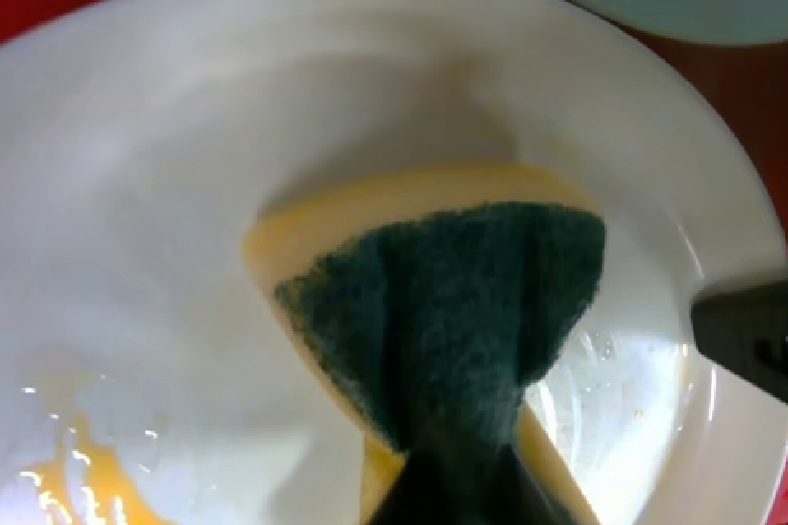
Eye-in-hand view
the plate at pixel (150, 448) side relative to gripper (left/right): Left
